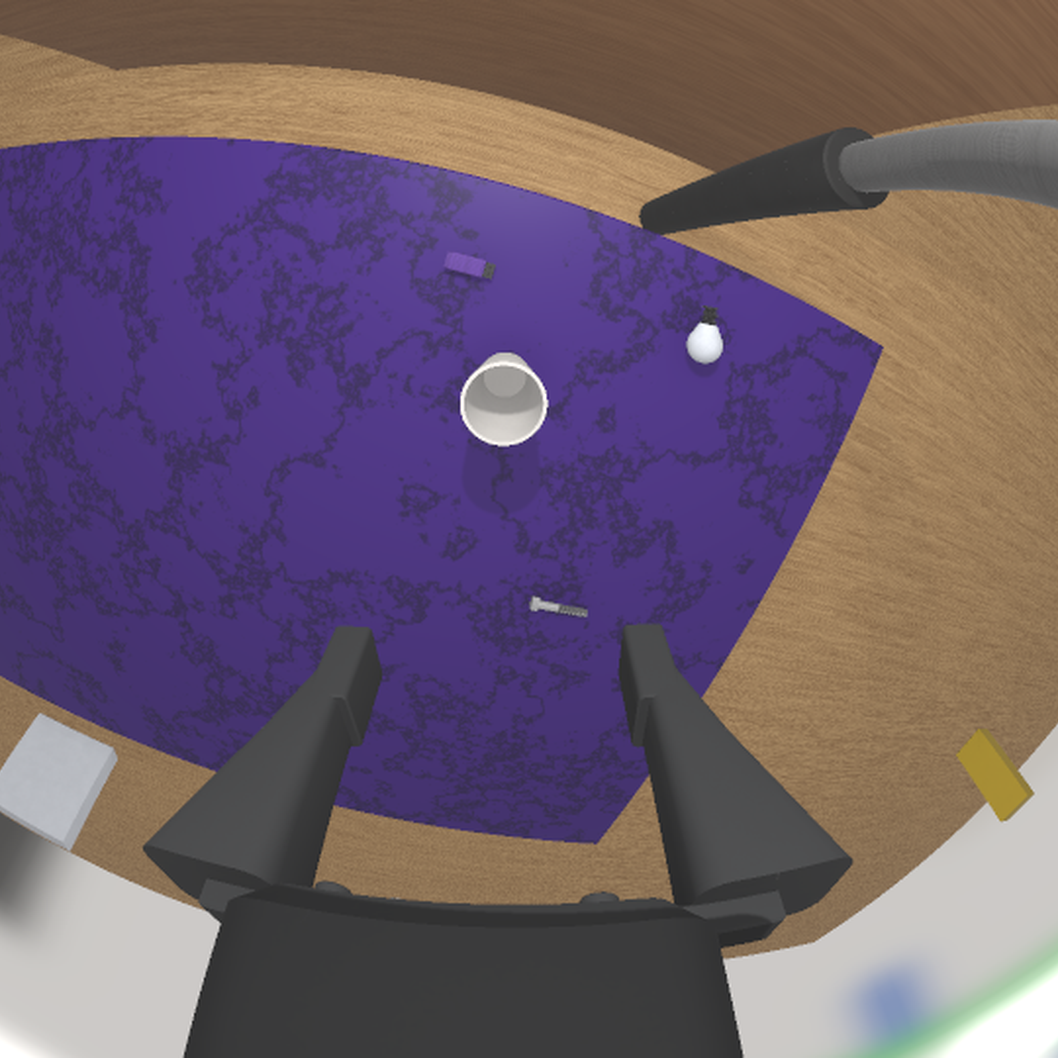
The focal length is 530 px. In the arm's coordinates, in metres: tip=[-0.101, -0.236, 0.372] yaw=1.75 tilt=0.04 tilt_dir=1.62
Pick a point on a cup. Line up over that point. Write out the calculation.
Cup: pixel (504, 400)
Where the gripper would land: (505, 365)
Offset right in the image ≈ -0.002 m
Offset up in the image ≈ -0.032 m
Image right, in the arm's axes = (cos(yaw), sin(yaw)) = (cos(1.75), sin(1.75)) = (-0.178, 0.984)
Image up, in the arm's axes = (-sin(yaw), cos(yaw)) = (-0.984, -0.178)
Move = offset right · image right + offset up · image up = -0.002 · (-0.178, 0.984) + (-0.032) · (-0.984, -0.178) = (0.032, 0.004) m
Goal = tip + move = (-0.101, -0.236) + (0.032, 0.004) = (-0.069, -0.232) m
Length of the move = √(0.032² + 0.004²) = 0.032 m
Lined up already (within 0.02 m)? 0.032 ≥ 0.02, so no
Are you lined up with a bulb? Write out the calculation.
Bulb: pixel (706, 337)
Where the gripper would land: (505, 365)
Offset right in the image ≈ 0.184 m
Offset up in the image ≈ 0.034 m
Image right, in the arm's axes = (cos(yaw), sin(yaw)) = (cos(1.75), sin(1.75)) = (-0.178, 0.984)
Image up, in the arm's axes = (-sin(yaw), cos(yaw)) = (-0.984, -0.178)
Move = offset right · image right + offset up · image up = 0.184 · (-0.178, 0.984) + 0.034 · (-0.984, -0.178) = (-0.066, 0.175) m
Goal = tip + move = (-0.101, -0.236) + (-0.066, 0.175) = (-0.167, -0.061) m
Length of the move = √((-0.066)² + 0.175²) = 0.187 m
Lined up (within 0.02 m)? 0.187 ≥ 0.02, so no
